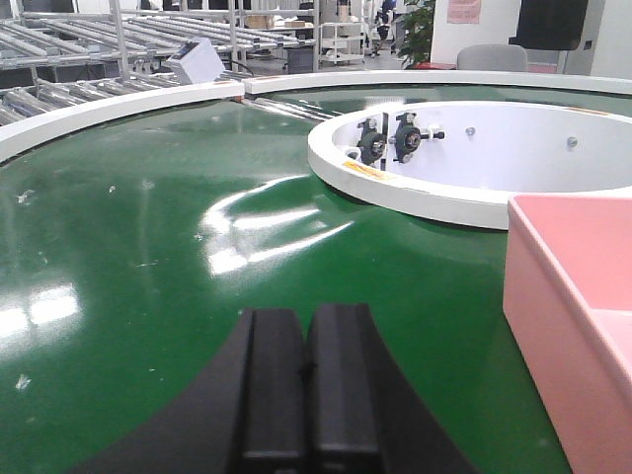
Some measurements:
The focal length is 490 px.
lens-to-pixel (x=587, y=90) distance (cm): 140
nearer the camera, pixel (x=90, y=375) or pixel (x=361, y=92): pixel (x=90, y=375)
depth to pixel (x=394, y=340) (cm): 38
